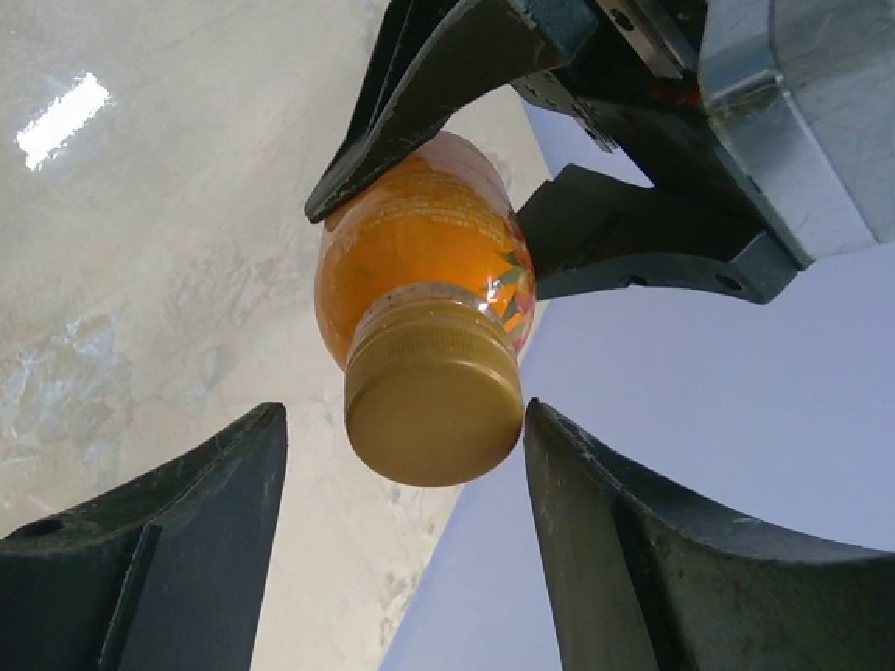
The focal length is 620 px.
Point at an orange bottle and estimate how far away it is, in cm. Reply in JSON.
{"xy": [425, 279], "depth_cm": 14.7}
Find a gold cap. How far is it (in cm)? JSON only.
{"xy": [433, 386], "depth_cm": 12.6}
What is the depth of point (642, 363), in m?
0.698
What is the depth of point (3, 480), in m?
0.335
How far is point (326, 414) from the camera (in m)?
0.518
